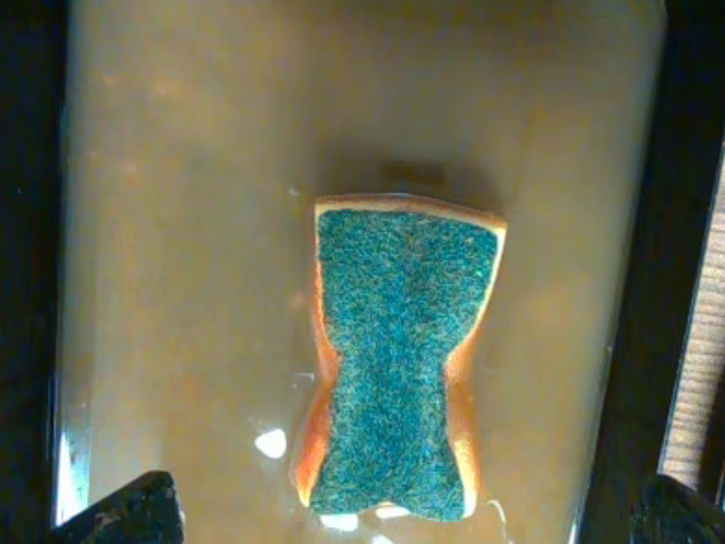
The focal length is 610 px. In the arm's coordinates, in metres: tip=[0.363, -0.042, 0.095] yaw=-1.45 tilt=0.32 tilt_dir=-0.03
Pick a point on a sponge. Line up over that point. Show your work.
Sponge: at (395, 359)
Spot straight below the gripper: (392, 379)
Offset right in the picture: about 0.001 m
Offset up in the picture: about 0.006 m
Picture right, in the arm's axes = (cos(yaw), sin(yaw)) = (cos(-1.45), sin(-1.45)) = (0.121, -0.993)
Picture up, in the arm's axes = (-sin(yaw), cos(yaw)) = (0.993, 0.121)
Move = offset right * picture right + offset up * picture up = 0.001 * (0.121, -0.993) + 0.006 * (0.993, 0.121) = (0.006, 0.000) m
New position = tip + move = (0.363, -0.042) + (0.006, 0.000) = (0.369, -0.042) m
Length of the move = sqrt(0.006^2 + 0.000^2) = 0.006 m
Already lined up (within 0.02 m)? 0.006 < 0.02, so yes
